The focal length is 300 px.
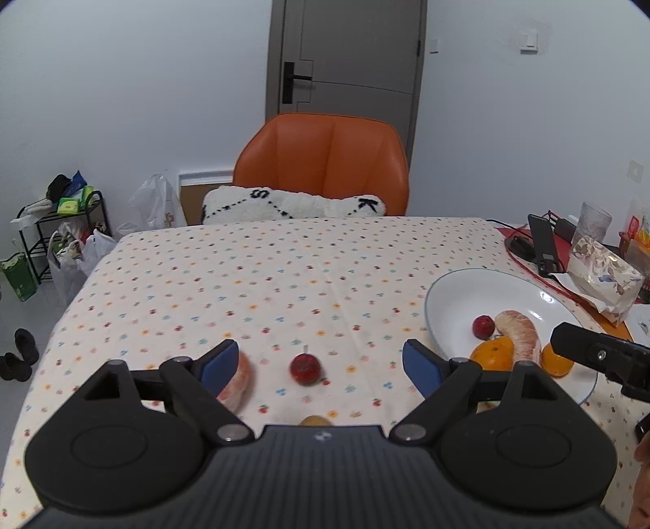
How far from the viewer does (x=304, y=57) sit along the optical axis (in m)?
1.300

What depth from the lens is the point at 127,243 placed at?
410mm

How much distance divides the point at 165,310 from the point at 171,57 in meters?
1.562

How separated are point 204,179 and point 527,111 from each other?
158.5cm

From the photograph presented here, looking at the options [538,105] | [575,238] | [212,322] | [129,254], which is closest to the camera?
[212,322]

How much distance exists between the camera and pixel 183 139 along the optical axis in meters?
1.403

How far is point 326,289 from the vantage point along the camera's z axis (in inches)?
13.74

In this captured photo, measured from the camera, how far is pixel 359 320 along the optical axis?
30.6 cm

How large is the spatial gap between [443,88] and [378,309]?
1.521 metres

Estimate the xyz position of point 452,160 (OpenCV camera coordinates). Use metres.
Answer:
(0.649, -0.558, 1.348)

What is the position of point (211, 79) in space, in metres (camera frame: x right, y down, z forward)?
(-0.582, -1.005, 1.266)

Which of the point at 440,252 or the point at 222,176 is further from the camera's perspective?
the point at 222,176

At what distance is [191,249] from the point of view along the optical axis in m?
0.408

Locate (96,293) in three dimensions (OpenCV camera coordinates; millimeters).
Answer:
(-285, 26, 302)

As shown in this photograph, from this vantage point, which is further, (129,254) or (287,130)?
(287,130)

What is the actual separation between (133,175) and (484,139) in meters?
1.822

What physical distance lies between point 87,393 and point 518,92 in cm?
135.6

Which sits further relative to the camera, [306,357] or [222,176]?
[222,176]

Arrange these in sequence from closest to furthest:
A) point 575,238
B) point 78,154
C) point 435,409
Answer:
point 435,409 < point 575,238 < point 78,154

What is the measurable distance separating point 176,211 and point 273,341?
1.429 metres

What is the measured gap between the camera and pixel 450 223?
1.797 ft

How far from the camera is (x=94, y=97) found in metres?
1.102

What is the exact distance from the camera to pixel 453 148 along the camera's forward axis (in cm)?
132.0
